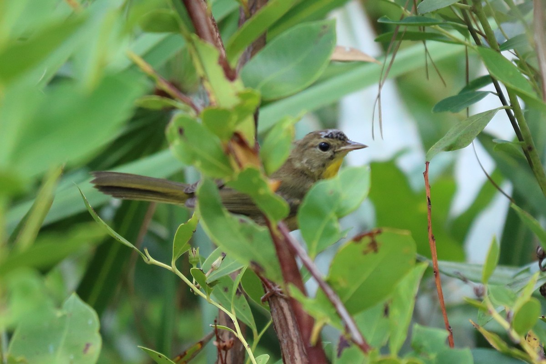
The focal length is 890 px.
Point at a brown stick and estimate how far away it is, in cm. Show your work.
Position in the image: (436, 257)
Edge pixels: (426, 163), (450, 346)
Size in the image = sqrt((450 - 426)^2 + (346 - 163)^2) = 185 px
Actual size: about 9.0 cm
Distance = focal length * actual size / size in the image = 890 * 9.0 / 185 = 43.3 cm
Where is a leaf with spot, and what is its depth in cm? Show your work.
Position in the image: (236, 233)
Edge pixels: (197, 194), (281, 278)
Size in the image = sqrt((281 - 197)^2 + (278 - 194)^2) = 119 px
Actual size: about 4.7 cm
Distance = focal length * actual size / size in the image = 890 * 4.7 / 119 = 35.2 cm
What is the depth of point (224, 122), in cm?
34.2
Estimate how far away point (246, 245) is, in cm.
35.2
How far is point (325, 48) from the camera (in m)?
0.357
